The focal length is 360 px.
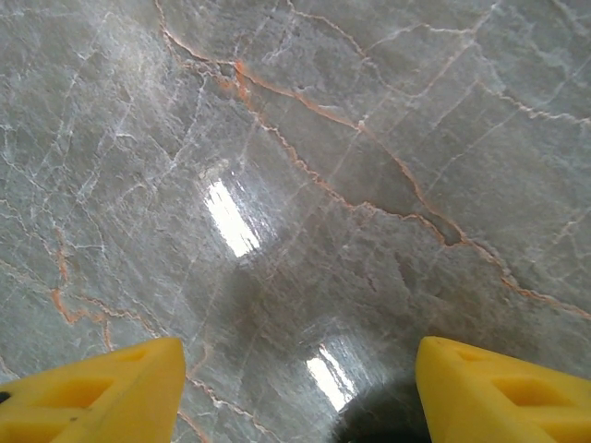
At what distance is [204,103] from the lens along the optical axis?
0.10m

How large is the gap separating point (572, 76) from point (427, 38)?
31mm

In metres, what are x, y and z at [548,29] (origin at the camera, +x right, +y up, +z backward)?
(0.053, 0.040, -0.076)

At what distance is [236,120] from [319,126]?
2.4cm

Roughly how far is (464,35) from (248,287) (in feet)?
0.28

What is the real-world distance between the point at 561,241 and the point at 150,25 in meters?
0.12

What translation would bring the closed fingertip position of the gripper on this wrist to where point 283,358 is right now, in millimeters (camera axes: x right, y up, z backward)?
(-5, -6, -12)

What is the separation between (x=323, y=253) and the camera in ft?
0.32

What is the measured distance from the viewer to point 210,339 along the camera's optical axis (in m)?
0.11

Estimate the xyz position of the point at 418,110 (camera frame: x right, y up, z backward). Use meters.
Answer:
(0.028, 0.026, -0.086)

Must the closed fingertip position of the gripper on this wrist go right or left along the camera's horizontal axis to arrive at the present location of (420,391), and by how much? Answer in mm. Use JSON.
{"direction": "right", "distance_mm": 30}

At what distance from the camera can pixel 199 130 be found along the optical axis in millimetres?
103

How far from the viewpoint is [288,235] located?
0.327ft

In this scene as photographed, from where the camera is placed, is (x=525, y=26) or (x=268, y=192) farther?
(x=268, y=192)

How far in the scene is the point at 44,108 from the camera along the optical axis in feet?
0.39

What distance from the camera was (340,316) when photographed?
98mm

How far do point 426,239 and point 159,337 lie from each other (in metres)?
0.09

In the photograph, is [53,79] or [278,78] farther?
[53,79]

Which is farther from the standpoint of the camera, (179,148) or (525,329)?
(179,148)

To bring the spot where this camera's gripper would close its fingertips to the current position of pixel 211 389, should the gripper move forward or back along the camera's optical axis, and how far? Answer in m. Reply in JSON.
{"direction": "forward", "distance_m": 0.021}

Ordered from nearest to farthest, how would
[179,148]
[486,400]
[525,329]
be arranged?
[486,400], [525,329], [179,148]

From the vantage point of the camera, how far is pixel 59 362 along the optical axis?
0.13 metres

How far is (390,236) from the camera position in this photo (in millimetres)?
92

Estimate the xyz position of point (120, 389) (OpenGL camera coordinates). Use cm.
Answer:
(-3.2, -3.1, -6.5)

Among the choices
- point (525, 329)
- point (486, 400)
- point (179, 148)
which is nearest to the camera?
point (486, 400)

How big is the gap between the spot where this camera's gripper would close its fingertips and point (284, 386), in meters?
0.02

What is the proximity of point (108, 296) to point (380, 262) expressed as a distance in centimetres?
9.2
